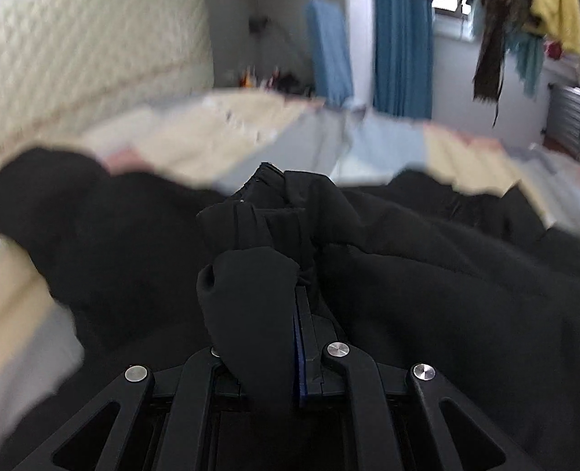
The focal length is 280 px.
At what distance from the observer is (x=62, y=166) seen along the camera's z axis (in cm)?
23.6

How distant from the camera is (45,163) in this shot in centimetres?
23.6

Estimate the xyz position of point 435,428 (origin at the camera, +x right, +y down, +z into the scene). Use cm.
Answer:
(3.4, 4.4, 4.6)

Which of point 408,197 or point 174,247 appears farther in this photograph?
point 408,197

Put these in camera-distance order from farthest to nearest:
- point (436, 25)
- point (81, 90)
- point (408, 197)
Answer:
point (436, 25)
point (81, 90)
point (408, 197)

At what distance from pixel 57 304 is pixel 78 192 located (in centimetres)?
11.4

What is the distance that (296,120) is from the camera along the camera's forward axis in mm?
574

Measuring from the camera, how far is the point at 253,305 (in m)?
0.08

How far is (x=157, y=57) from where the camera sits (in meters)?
0.63

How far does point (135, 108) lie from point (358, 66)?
1081mm

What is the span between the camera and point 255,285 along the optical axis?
0.285 ft

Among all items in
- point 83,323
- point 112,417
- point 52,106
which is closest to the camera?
point 112,417

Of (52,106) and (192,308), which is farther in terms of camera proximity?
(52,106)

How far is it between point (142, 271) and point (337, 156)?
1.138 ft

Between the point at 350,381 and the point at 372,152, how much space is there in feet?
1.43

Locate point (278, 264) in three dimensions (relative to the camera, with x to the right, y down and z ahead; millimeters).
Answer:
(-4, 9, 92)

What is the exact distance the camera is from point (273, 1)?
3.031 feet

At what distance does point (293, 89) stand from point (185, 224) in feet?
3.06

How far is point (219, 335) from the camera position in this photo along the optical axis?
79 mm

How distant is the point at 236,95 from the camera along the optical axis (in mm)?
571

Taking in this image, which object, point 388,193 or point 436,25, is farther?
point 436,25

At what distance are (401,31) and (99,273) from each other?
6.358 feet

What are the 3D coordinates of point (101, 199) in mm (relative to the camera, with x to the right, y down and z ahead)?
(-164, -30, 202)
